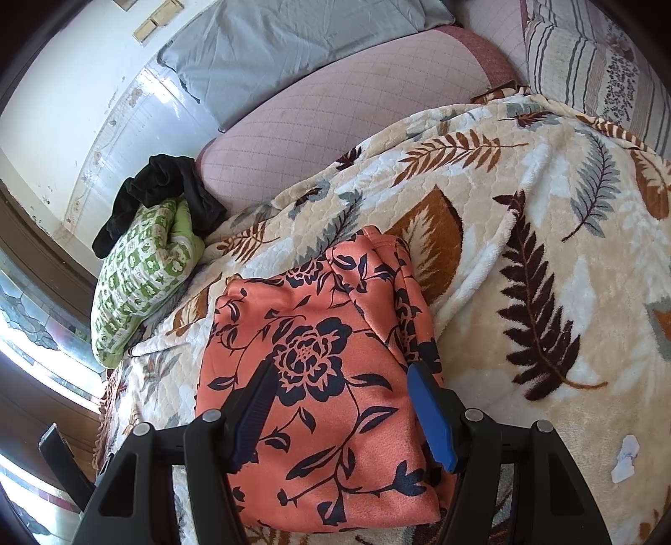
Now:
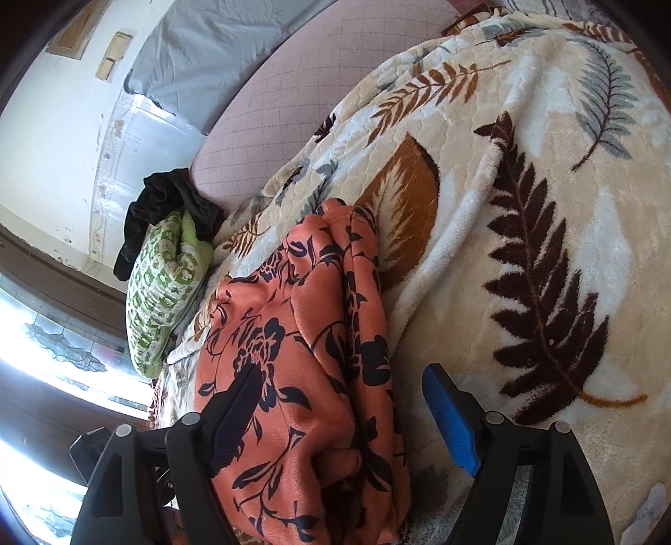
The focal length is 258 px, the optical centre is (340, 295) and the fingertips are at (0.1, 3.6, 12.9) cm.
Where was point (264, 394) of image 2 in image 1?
[322, 385]
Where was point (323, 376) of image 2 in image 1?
[397, 365]
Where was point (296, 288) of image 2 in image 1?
[358, 294]
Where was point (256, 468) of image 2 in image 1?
[317, 455]
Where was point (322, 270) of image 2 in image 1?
[381, 283]
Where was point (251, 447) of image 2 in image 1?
[303, 437]
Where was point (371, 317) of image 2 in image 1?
[426, 324]
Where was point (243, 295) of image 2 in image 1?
[261, 296]
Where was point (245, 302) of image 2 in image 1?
[263, 303]
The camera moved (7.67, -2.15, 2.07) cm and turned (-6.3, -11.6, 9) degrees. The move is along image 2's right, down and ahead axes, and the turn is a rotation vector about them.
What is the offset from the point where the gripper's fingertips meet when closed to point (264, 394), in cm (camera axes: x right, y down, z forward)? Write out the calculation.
Same point in image 1: (322, 385)
Lens distortion: small
With the camera's turn undone = (322, 385) rotated by (6.3, 11.6, -9) degrees = (386, 353)
Parallax in x = 386 − 264 = 122 px
Pixels from centre = 386 − 340 = 46 px
Depth = (focal length × move right − pixels from centre × move ahead) ÷ parallax = (258 × 7.67 − 46 × 2.07) ÷ 122 = (1978.86 − 95.22) ÷ 122 = 1883.64 ÷ 122 = 15.4 cm
Right of the camera ≈ -5.0 cm
Down from the camera ≈ 6.4 cm
From the fingertips = (right, down, depth) − fingertips = (-5.0, 6.4, 15.4) − (0.1, 3.6, 12.9) = (-5.1, 2.8, 2.5) cm
Between the fingers? no
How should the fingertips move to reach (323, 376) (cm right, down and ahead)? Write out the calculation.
Same point in image 1: (397, 365)
Lens distortion: small
With the camera's turn undone = (397, 365) rotated by (6.3, 11.6, -9) degrees = (462, 325)
Parallax in x = 462 − 323 = 139 px
Pixels from centre = 462 − 340 = 122 px
Depth = (focal length × move right − pixels from centre × move ahead) ÷ parallax = (258 × 7.67 − 122 × 2.07) ÷ 139 = (1978.86 − 252.54) ÷ 139 = 1726.32 ÷ 139 = 12.4 cm
Right of the camera = (x − centre x) × depth ÷ focal length = (323 − 340) × 12.4 ÷ 258 = -0.8 cm
Down from the camera = (y − centre y) × depth ÷ focal length = (376 − 295) × 12.4 ÷ 258 = 3.9 cm
From the fingertips = (right, down, depth) − fingertips = (-0.8, 3.9, 12.4) − (0.1, 3.6, 12.9) = (-0.9, 0.3, -0.5) cm
Between the fingers? yes
